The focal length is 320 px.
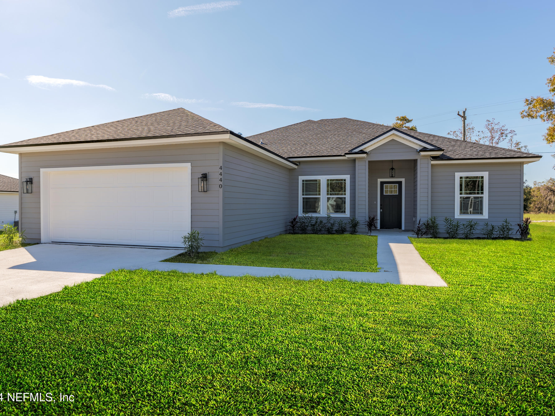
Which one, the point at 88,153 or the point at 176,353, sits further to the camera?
the point at 88,153

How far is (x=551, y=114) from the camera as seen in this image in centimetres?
1639

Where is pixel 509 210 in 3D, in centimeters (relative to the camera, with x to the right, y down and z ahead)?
(874, 8, 1187)

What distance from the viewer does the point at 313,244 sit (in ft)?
32.4

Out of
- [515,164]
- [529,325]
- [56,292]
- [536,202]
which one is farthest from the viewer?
[536,202]

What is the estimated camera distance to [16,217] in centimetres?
1955

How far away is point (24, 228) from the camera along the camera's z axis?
9.81 meters

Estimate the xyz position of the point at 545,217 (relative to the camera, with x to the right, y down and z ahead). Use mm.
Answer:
(22702, 803, 26643)

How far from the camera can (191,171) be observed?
8.31 m

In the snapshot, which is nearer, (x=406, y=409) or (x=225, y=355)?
(x=406, y=409)

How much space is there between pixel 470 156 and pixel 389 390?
12.2m

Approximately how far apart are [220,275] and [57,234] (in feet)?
22.6

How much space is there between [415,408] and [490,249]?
8.44 meters

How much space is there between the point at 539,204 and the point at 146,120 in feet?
127

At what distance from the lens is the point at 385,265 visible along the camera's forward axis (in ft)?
21.4

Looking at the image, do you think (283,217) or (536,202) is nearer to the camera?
(283,217)

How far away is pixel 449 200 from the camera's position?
12279mm

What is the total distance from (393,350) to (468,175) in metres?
11.6

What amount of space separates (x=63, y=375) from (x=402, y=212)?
13.2 m

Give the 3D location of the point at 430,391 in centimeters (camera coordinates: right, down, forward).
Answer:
(104, 124, 213)

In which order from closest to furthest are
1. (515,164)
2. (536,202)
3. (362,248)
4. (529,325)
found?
(529,325)
(362,248)
(515,164)
(536,202)

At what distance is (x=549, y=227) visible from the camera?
647 inches

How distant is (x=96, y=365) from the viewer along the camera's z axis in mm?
2489
